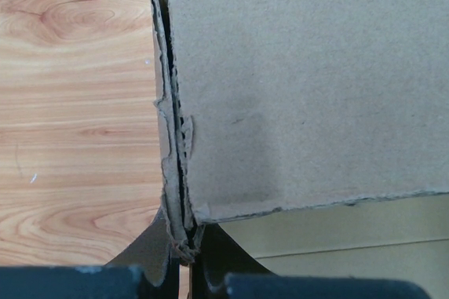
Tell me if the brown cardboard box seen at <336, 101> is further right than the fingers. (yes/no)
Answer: yes
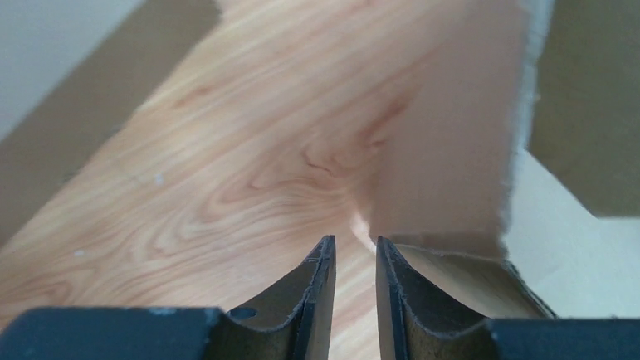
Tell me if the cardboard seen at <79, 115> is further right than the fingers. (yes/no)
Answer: no
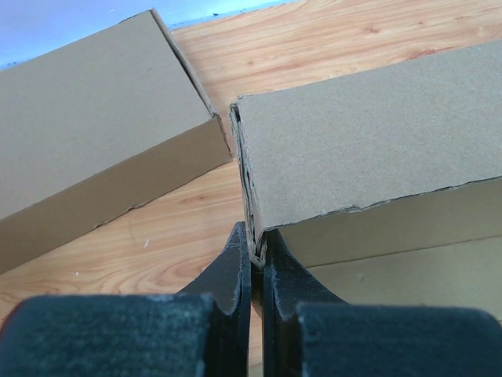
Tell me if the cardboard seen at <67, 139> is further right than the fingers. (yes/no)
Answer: no
